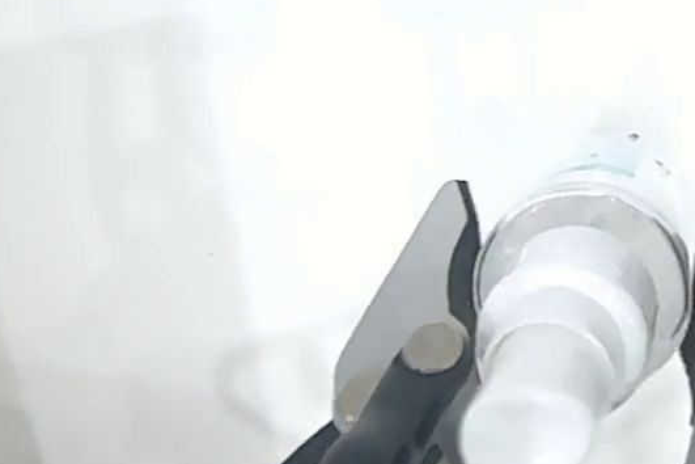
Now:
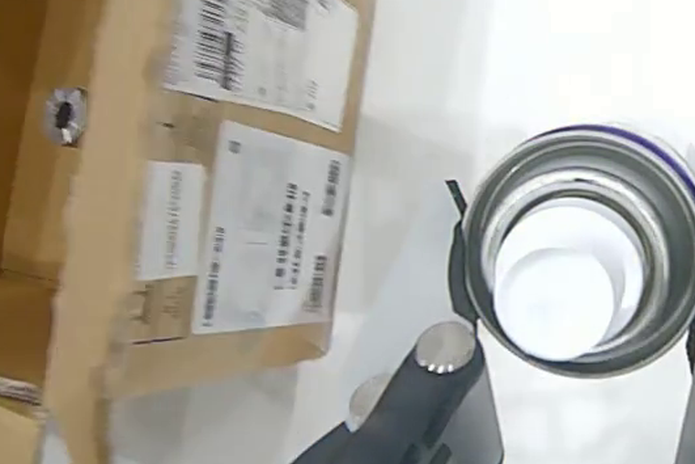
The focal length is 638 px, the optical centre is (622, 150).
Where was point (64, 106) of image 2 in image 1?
out of view
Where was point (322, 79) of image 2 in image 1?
out of view
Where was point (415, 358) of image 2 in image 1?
on the gripper
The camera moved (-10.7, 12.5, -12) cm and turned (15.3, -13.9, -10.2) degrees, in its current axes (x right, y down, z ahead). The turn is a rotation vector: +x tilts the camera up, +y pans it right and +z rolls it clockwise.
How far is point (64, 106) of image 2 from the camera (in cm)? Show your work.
Match in image 1: out of view, so can't triangulate
Depth by eye ≈ 37.9 cm
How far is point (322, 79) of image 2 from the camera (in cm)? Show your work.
Match in image 1: out of view, so can't triangulate
Depth by eye ≈ 35.1 cm
